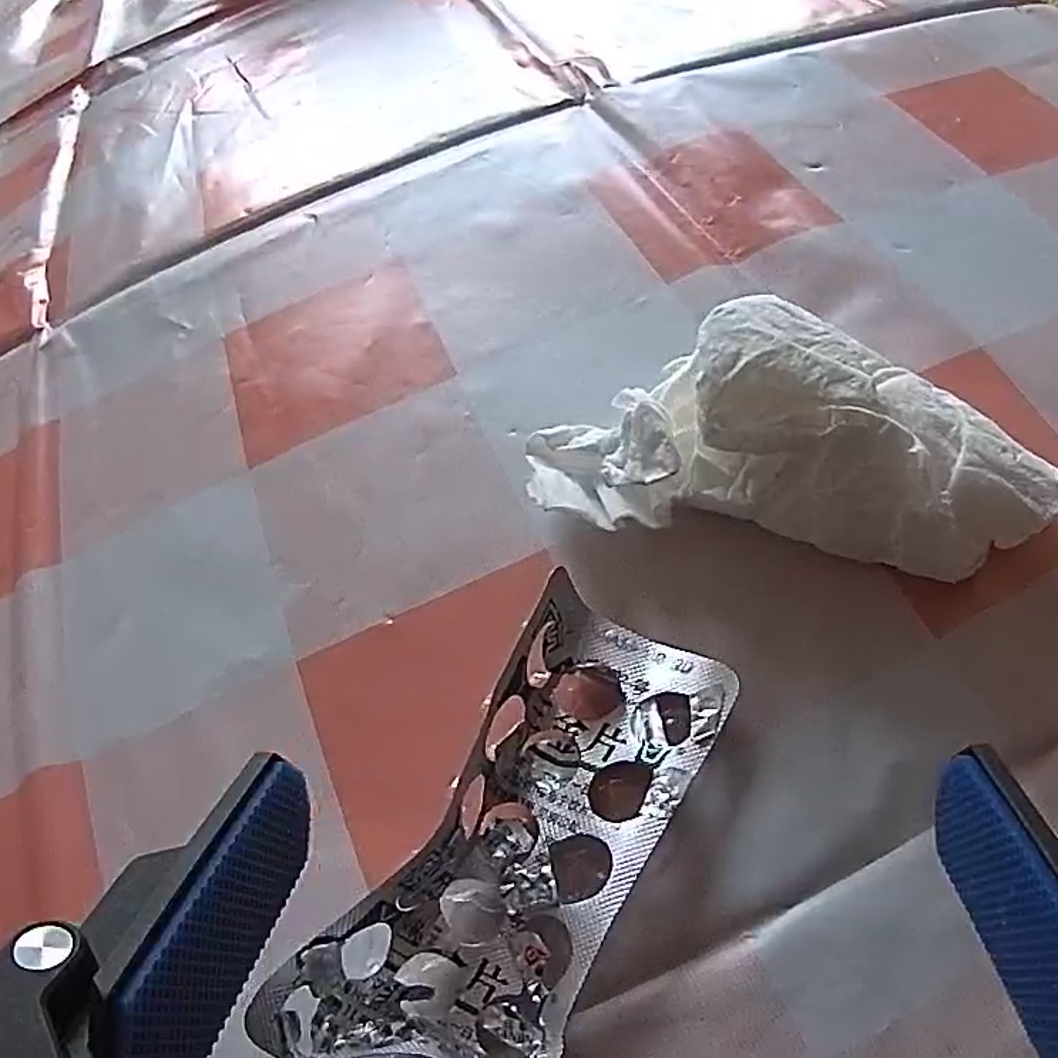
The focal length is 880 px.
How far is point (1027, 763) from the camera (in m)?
0.143
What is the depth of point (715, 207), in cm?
23.4
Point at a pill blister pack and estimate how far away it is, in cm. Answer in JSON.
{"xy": [462, 966], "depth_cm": 12.9}
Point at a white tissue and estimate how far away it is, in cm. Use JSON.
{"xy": [786, 426], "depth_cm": 15.0}
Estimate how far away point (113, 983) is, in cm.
6.7
